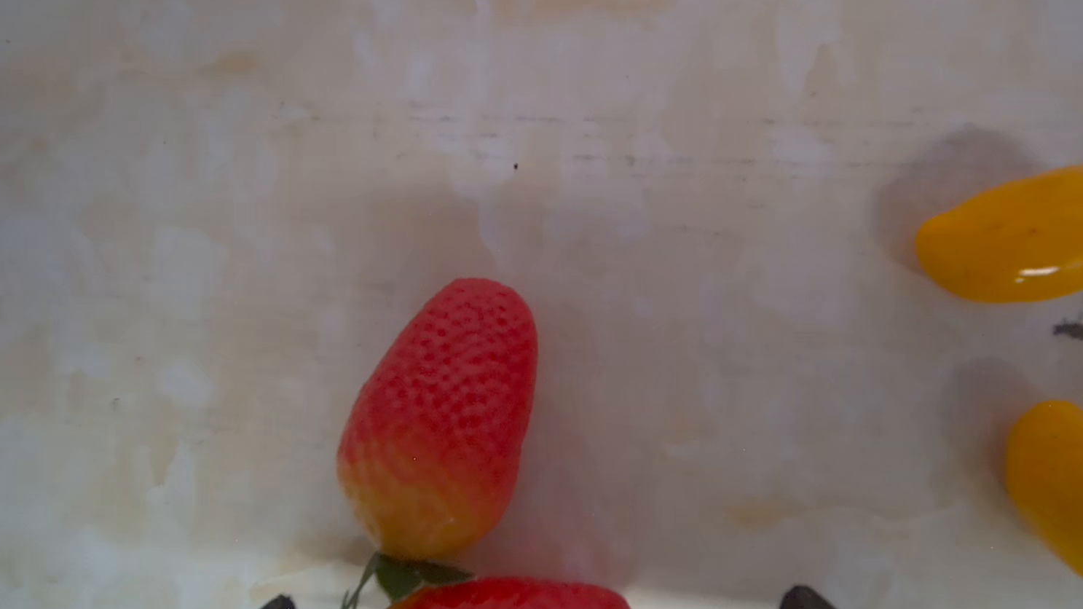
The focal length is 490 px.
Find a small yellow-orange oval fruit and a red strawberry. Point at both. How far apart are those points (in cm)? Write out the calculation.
Small yellow-orange oval fruit: pixel (1037, 240), depth: about 10.3 cm
Red strawberry: pixel (440, 416), depth: about 10.3 cm
Difference across the image: about 13.1 cm
Depth difference = 10.3 - 10.3 = 0.0 cm
Distance = sqrt(difference across the image^2 + depth difference^2) = sqrt(13.1^2 + 0.0^2) = 13.1 cm
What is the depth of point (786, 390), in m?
0.124
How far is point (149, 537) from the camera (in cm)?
13.7
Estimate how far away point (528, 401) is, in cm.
11.5
